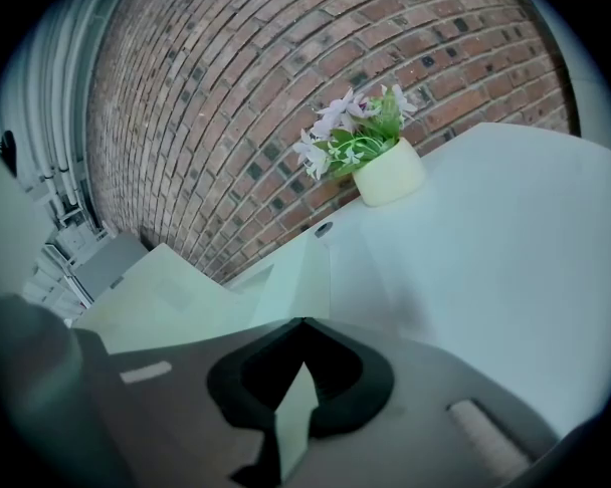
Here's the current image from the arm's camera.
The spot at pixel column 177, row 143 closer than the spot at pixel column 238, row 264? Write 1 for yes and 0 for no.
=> 1
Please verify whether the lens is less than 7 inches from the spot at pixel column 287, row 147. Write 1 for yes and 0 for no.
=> 0
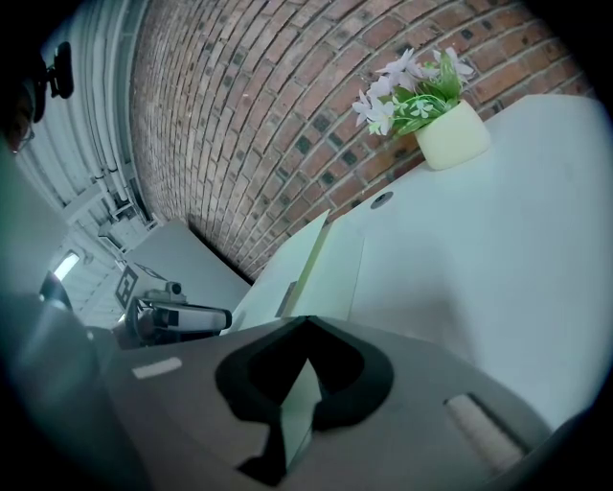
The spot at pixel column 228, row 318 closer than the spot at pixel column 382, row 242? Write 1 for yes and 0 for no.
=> 1
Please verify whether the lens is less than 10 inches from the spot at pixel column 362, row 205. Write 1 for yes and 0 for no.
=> 0
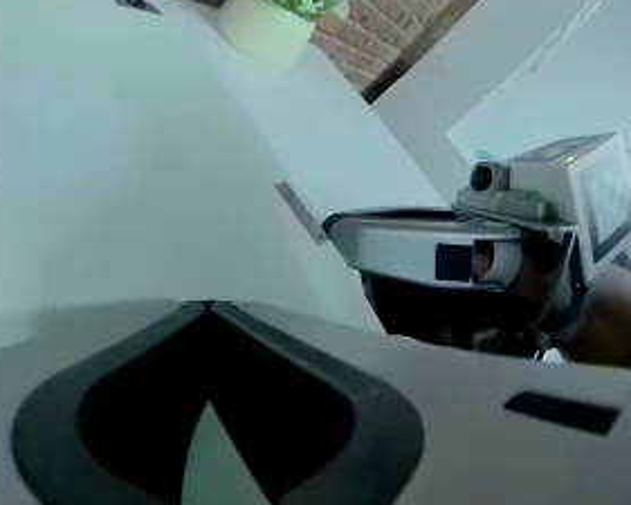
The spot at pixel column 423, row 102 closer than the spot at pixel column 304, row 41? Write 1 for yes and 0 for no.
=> 0
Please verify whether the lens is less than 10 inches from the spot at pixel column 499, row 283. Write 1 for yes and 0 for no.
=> 1
